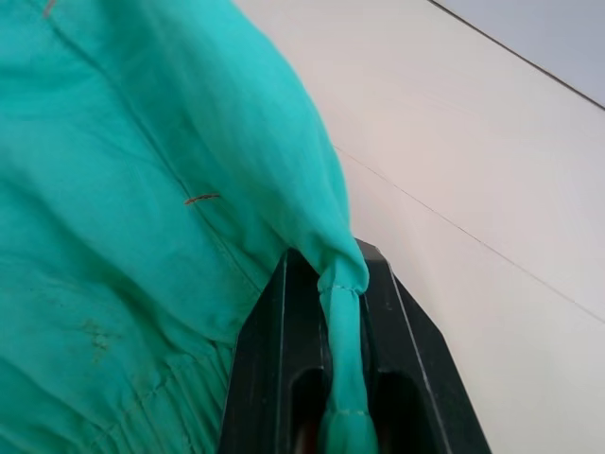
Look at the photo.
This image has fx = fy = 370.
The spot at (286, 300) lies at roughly 62 mm from the camera.
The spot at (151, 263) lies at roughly 89 mm from the camera.
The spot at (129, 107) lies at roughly 102 mm from the camera.
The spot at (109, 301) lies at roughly 86 mm from the camera.
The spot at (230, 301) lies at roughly 89 mm from the camera.
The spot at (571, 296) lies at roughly 174 mm from the camera.
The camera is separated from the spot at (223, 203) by 92 mm.
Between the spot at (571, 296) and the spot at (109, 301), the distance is 194 mm.
